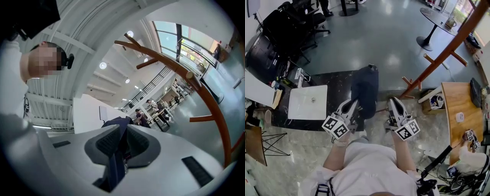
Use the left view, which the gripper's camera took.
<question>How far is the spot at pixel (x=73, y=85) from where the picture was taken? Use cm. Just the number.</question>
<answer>156.6</answer>
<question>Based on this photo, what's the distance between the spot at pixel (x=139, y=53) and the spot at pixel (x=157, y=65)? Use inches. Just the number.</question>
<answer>105.8</answer>
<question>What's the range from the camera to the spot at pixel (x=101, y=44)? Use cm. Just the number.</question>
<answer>99.4</answer>
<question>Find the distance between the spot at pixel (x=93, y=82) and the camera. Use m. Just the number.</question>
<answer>5.270</answer>
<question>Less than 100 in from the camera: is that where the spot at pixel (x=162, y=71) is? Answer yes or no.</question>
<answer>no</answer>
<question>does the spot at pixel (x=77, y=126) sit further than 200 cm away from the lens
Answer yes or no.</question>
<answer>no</answer>
